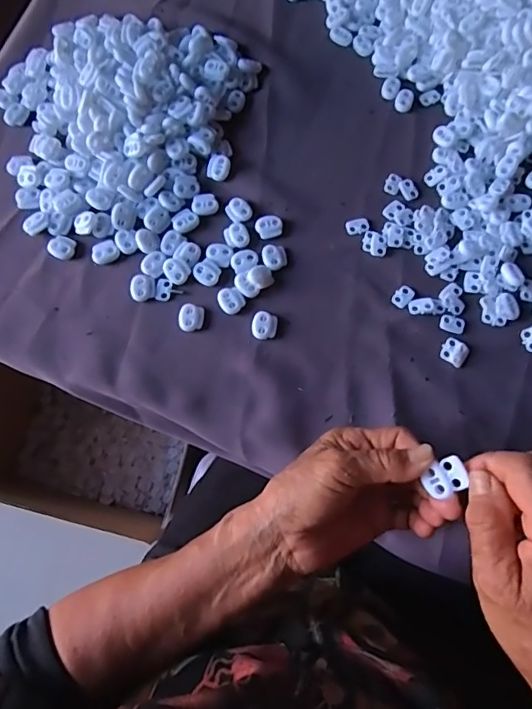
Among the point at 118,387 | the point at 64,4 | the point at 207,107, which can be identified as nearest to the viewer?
the point at 118,387

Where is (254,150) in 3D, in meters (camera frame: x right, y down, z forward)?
(-0.010, -0.180, 0.438)

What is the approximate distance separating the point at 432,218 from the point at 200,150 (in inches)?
8.07

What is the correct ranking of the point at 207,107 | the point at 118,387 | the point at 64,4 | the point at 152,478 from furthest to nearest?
the point at 152,478 → the point at 64,4 → the point at 207,107 → the point at 118,387

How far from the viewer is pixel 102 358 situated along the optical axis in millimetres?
388

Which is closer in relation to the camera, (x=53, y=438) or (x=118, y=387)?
(x=118, y=387)

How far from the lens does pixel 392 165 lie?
1.408 feet

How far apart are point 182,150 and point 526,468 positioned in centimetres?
35.4

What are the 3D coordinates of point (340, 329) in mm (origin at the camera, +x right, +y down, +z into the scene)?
(59, -20, 390)

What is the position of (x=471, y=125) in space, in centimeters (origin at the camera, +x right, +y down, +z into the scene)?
(17.8, -19.9, 43.3)

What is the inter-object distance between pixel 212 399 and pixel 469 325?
207 mm

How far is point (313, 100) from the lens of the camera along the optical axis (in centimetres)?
44.8

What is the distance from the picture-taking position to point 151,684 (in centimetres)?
29.9

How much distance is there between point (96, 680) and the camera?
0.289 m

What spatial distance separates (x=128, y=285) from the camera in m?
0.399

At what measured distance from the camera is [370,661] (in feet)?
1.003

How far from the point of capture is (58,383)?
15.51 inches

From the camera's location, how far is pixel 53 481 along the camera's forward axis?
2.835ft

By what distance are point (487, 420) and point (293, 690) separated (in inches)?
8.76

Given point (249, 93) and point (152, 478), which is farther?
point (152, 478)

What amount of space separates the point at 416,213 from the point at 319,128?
0.117m

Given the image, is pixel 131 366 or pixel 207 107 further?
pixel 207 107

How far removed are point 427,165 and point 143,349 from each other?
0.285 meters
